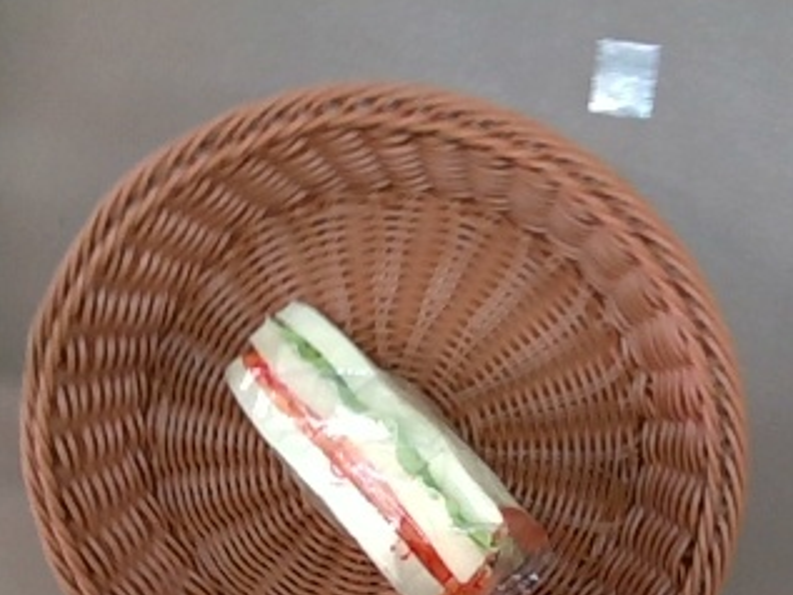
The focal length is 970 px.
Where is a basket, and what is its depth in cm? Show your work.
Pixel: (476, 253)
Edge pixels: (23, 438), (744, 438)
Size in the image = 744 - 23 = 721 px
True size: about 29.0 cm
Distance from the camera = focal length * true size / size in the image = 970 * 29.0 / 721 = 39.0 cm
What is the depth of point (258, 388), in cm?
39.5
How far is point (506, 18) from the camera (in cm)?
40.4
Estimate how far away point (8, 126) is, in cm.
42.4
